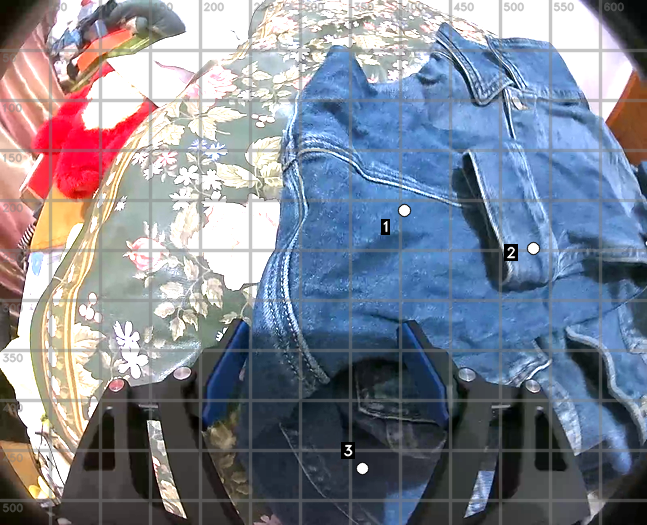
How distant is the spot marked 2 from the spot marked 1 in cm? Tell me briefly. ~8.5 centimeters
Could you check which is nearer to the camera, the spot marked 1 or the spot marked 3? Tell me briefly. Closer: the spot marked 3
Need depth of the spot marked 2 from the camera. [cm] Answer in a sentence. The camera is 10.9 centimeters from the spot marked 2.
